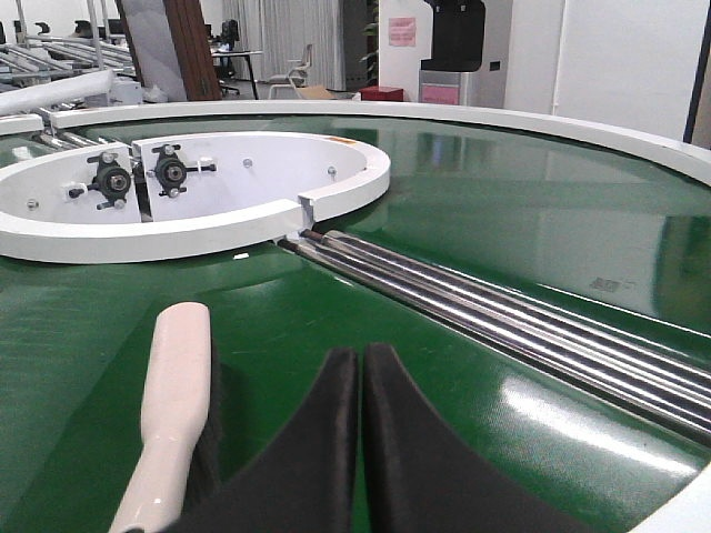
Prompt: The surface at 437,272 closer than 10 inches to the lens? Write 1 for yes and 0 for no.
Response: 0

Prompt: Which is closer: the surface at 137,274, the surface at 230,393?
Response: The surface at 230,393.

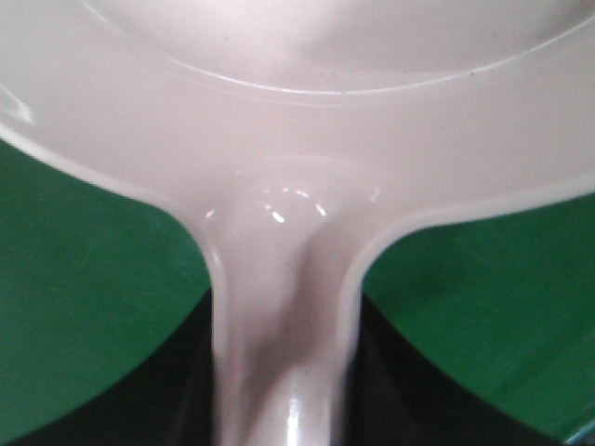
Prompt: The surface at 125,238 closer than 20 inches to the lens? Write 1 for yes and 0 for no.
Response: 1

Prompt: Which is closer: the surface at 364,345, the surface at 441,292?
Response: The surface at 364,345.

